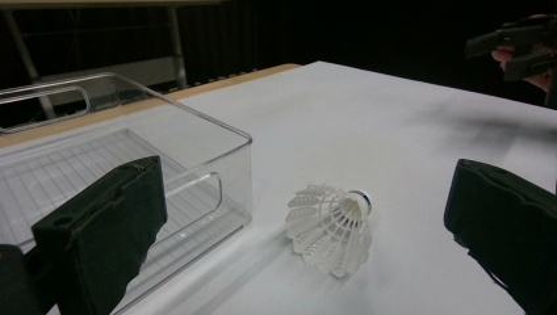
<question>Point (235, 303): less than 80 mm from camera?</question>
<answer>no</answer>
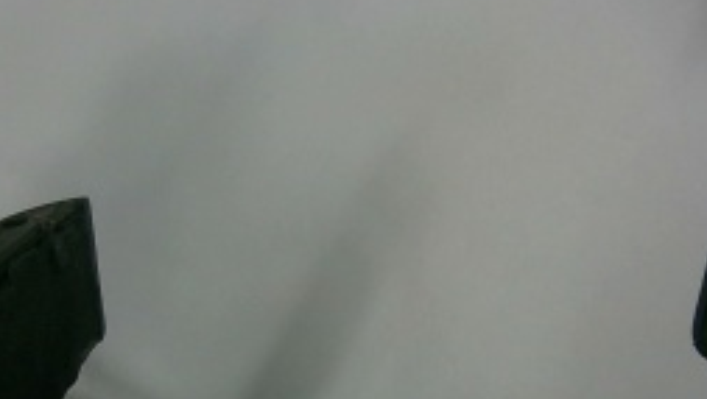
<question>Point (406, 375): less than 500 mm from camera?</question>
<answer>yes</answer>
